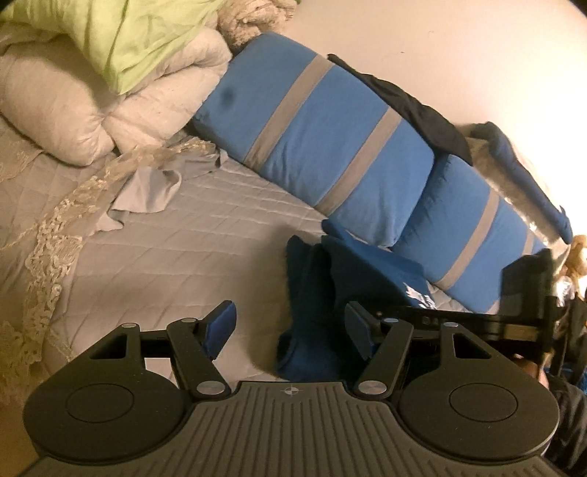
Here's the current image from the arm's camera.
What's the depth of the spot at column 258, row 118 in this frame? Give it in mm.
509 millimetres
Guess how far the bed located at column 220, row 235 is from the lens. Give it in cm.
36.7 centimetres
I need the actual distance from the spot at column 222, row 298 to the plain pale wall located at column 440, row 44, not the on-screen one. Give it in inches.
39.1 inches
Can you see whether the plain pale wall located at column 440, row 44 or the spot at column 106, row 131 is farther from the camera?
the plain pale wall located at column 440, row 44
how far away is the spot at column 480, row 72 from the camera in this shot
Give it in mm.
619 millimetres
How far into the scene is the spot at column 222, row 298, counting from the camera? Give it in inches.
11.1 inches
